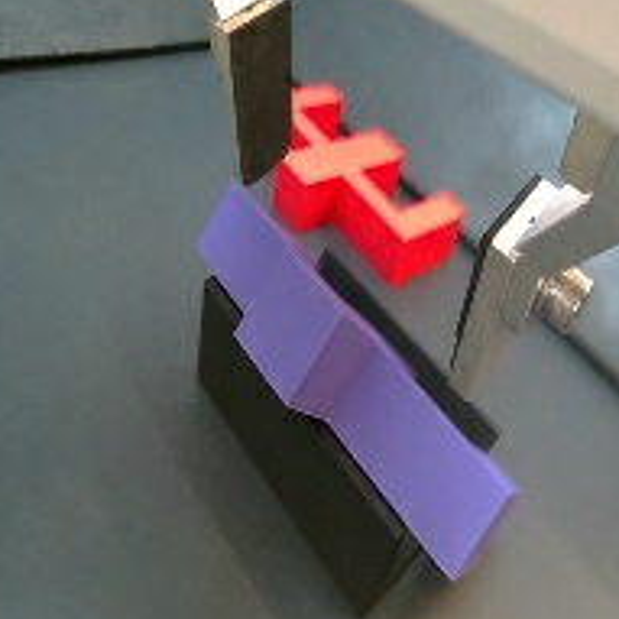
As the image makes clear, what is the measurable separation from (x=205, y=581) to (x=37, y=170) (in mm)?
243

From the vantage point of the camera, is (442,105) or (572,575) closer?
(572,575)

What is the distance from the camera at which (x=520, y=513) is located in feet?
0.835

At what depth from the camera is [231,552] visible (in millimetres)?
210

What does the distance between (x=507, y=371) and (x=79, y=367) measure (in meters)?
0.249

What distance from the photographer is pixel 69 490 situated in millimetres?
211

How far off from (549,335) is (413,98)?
191mm

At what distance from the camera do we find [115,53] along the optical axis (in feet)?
1.473

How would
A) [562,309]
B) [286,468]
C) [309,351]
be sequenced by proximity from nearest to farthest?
[562,309] < [309,351] < [286,468]

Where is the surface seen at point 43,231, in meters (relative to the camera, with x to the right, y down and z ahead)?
(-0.155, -0.034, 0.302)

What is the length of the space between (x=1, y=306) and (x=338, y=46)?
0.343m

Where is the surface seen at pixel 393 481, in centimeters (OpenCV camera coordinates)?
(3.0, 4.7, 18.0)

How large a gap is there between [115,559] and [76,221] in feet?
0.574

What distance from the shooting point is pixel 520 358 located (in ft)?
1.087

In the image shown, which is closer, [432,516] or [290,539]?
[432,516]

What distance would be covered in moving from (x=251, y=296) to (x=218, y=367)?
0.035 m

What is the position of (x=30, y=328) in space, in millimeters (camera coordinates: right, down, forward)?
(-140, 8, 258)

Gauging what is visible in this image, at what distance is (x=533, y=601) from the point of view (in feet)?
0.739

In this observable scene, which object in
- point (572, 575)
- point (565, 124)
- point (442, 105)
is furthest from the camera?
point (442, 105)

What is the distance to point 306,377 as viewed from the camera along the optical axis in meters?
0.168

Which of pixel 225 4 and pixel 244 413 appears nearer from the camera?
pixel 225 4

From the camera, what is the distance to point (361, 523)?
0.615ft

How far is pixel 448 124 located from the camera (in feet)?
1.383
